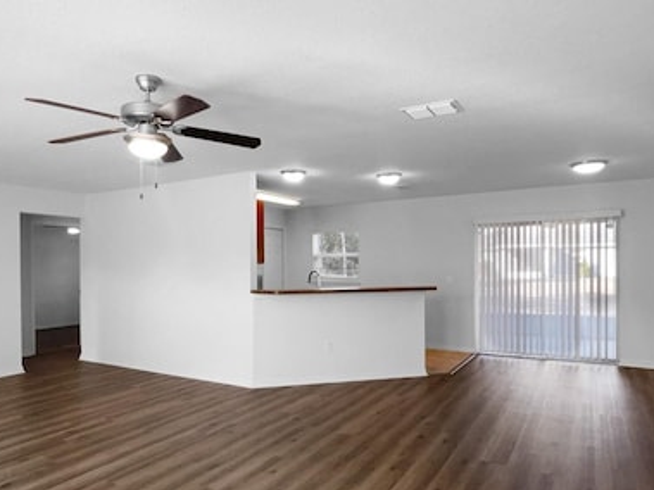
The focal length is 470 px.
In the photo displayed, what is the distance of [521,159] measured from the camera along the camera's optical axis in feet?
16.6

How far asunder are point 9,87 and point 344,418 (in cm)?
371

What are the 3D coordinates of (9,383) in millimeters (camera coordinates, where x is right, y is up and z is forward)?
(-3887, -1681, 5696)

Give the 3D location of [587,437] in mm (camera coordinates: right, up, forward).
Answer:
(2103, -1548, 4042)

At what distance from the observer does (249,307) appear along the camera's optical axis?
5.49 metres

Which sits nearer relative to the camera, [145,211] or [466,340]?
[145,211]

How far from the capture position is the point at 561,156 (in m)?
4.91

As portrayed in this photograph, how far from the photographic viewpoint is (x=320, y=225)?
894 centimetres

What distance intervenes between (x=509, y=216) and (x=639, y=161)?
2113mm

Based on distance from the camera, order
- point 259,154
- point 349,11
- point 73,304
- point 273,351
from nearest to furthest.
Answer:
point 349,11 < point 259,154 < point 273,351 < point 73,304

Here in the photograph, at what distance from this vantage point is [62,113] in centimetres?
315

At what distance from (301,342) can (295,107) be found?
3.23 metres

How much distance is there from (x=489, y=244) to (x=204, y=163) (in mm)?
4643

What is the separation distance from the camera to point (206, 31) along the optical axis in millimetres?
2075

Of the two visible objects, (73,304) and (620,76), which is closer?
(620,76)

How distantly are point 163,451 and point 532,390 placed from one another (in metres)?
3.94

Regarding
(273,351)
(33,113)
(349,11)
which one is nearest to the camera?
(349,11)

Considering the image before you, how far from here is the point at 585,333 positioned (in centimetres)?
689

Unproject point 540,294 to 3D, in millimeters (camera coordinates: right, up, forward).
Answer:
(3088, -691, 7087)

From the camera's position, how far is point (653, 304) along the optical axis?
6489 millimetres

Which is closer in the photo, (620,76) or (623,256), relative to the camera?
(620,76)

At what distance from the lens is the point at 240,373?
5576mm

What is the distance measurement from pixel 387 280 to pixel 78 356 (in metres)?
5.16
